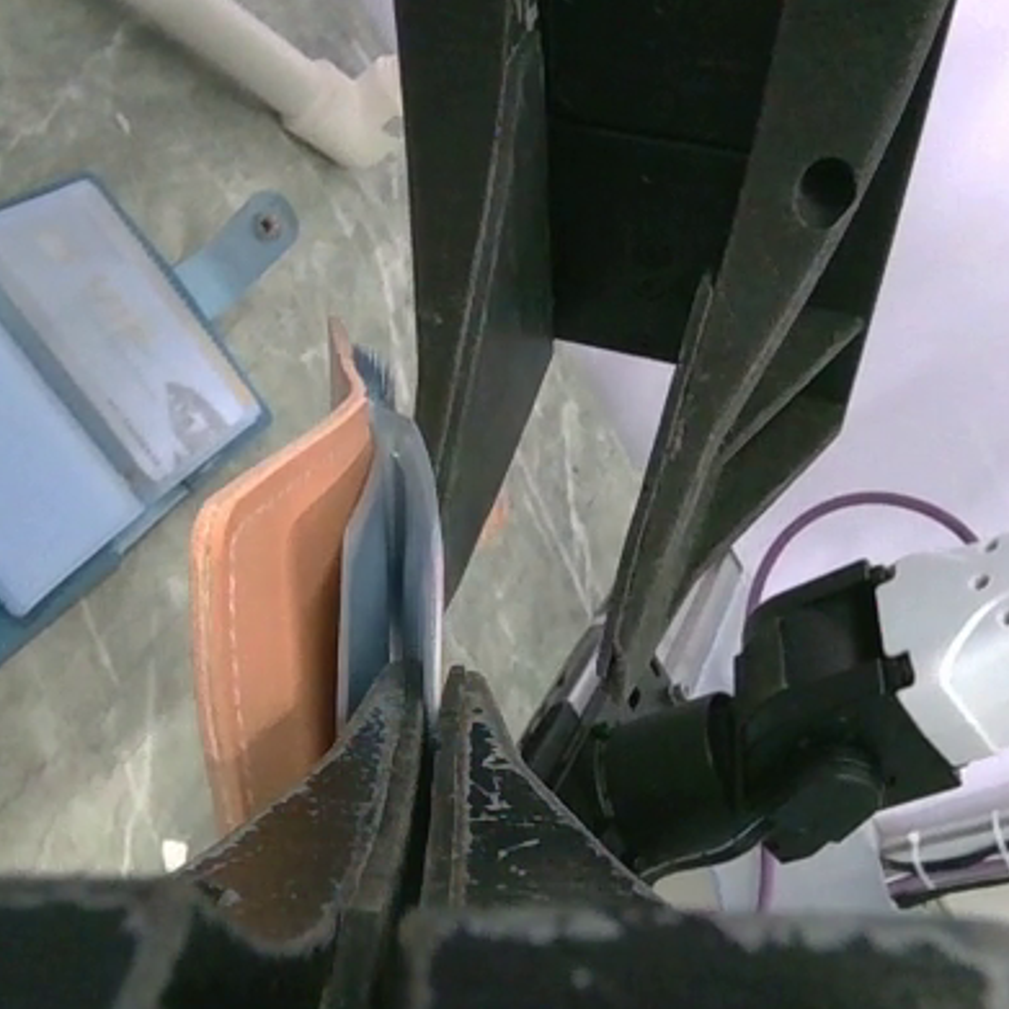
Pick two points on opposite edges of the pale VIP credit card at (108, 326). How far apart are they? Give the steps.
True span ≈ 9.4 cm
Endpoints: (17, 205), (208, 459)
Span in the image = √((208 - 17)² + (459 - 205)²) = 318 px
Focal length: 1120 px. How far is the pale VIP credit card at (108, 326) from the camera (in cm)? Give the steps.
Depth = focal length × true span / span in the image = 1120 × 9.4 / 318 = 33.1 cm
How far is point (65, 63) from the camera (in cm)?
39.0
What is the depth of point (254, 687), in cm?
11.4
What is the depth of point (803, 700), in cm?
40.1
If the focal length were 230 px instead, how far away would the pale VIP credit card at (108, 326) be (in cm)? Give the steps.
Depth = focal length × true span / span in the image = 230 × 9.4 / 318 = 6.8 cm
